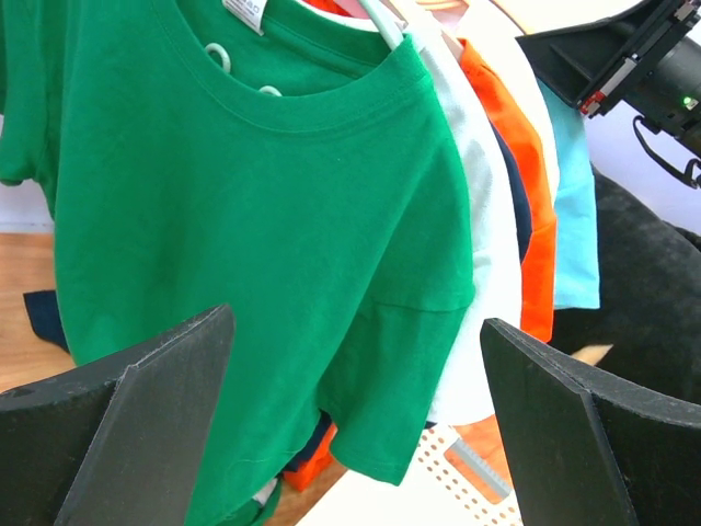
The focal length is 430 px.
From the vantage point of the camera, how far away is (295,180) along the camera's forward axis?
0.261 meters

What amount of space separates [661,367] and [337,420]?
461 mm

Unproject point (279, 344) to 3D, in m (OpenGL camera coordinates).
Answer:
(-0.051, -0.051, -0.282)

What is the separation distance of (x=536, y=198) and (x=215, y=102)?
0.784 feet

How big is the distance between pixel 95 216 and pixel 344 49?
23.6 cm

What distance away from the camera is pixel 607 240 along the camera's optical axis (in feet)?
2.132

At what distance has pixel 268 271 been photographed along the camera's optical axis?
28.4cm

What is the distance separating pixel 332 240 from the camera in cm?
25.7

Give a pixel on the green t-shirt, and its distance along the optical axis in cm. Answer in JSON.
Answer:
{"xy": [252, 241], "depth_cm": 29.0}

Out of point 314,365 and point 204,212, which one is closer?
point 314,365

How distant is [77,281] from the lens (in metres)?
0.351

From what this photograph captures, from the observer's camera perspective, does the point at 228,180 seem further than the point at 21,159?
No

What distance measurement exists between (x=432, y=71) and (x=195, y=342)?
0.195 meters

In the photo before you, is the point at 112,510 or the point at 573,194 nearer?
the point at 112,510

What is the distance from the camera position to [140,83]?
289 mm

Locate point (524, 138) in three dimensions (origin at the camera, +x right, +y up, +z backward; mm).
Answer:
(123, 95, -314)

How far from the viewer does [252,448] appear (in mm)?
301

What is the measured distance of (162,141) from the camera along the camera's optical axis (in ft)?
1.007
